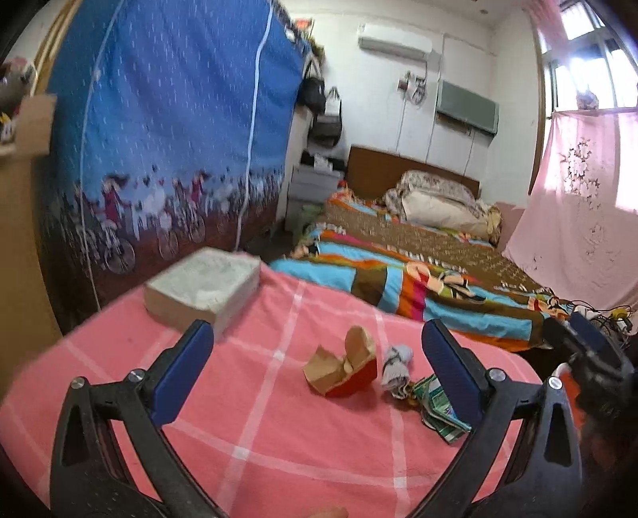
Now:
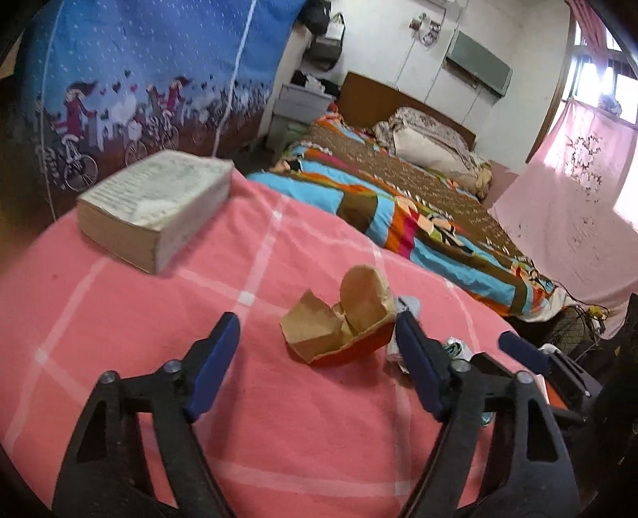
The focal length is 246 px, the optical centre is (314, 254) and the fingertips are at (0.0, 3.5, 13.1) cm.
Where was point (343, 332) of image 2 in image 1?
[346, 371]
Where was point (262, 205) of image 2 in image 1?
[285, 291]
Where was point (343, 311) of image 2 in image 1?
[345, 357]
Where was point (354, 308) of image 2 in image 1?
[355, 356]
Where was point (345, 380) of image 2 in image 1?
[351, 406]
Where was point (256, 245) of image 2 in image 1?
[284, 320]
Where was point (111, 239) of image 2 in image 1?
[175, 317]
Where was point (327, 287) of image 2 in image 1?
[337, 345]
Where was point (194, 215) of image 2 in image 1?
[237, 301]
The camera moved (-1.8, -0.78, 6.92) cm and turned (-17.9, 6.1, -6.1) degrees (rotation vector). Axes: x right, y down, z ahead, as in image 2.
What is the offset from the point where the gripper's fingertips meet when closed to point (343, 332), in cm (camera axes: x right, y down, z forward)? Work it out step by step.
In image 1: (346, 371)
Lens distortion: too large to triangulate
Estimated depth ~ 11.9 cm
Right of the camera ~ 1.5 cm
Down from the camera ~ 3.9 cm
From the fingertips = (right, down, depth) - fingertips = (1.5, 3.9, 11.9) - (0.0, 3.5, 13.1) = (1.5, 0.4, -1.2) cm
If I closed now, would that point be between the fingertips? yes
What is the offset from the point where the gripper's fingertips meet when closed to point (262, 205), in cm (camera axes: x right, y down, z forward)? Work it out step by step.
In image 1: (285, 291)
Lens distortion: small
With the camera's turn undone = (285, 291) rotated by (17.9, -6.1, 6.1) degrees = (258, 209)
Parallax in x = 258 - 262 = -4 px, too small to triangulate
Estimated depth ~ 22.2 cm
Right of the camera ~ -4.9 cm
Down from the camera ~ -4.5 cm
From the fingertips = (right, down, depth) - fingertips = (-4.9, -4.5, 22.2) - (0.0, 3.5, 13.1) = (-4.9, -8.0, 9.1) cm
If I closed now, would that point be between the fingertips? no
